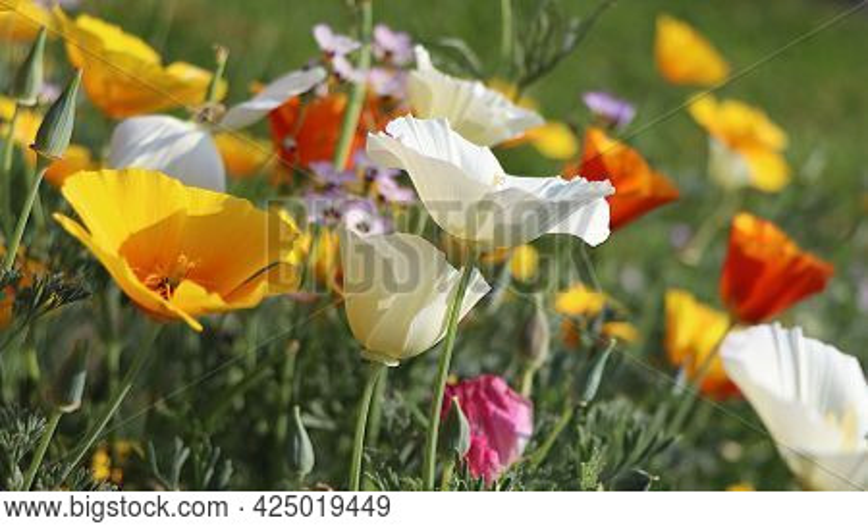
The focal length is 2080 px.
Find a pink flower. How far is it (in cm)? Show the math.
Position in the image: (492, 423)
Edges: (481, 376), (504, 469)
Apparent size = sqrt((504 - 481)^2 + (469 - 376)^2) = 96 px
Physical size: about 2.4 cm
Depth = focal length * physical size / apparent size = 2080 * 2.4 / 96 = 52.0 cm
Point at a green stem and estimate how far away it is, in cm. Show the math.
Position in the image: (442, 380)
Edges: (425, 488), (469, 261)
Apparent size = sqrt((469 - 425)^2 + (488 - 261)^2) = 231 px
Physical size: about 5.4 cm
Depth = focal length * physical size / apparent size = 2080 * 5.4 / 231 = 48.6 cm
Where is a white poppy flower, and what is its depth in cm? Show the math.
Position in the image: (488, 187)
Edges: (369, 143), (608, 234)
Apparent size = sqrt((608 - 369)^2 + (234 - 143)^2) = 256 px
Physical size: about 5.8 cm
Depth = focal length * physical size / apparent size = 2080 * 5.8 / 256 = 47.1 cm
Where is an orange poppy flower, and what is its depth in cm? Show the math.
Position in the image: (766, 270)
Edges: (728, 253), (818, 291)
Apparent size = sqrt((818 - 728)^2 + (291 - 253)^2) = 98 px
Physical size: about 3.0 cm
Depth = focal length * physical size / apparent size = 2080 * 3.0 / 98 = 63.7 cm
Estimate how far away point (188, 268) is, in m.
0.50
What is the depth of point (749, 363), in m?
0.49
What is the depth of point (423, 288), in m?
0.48
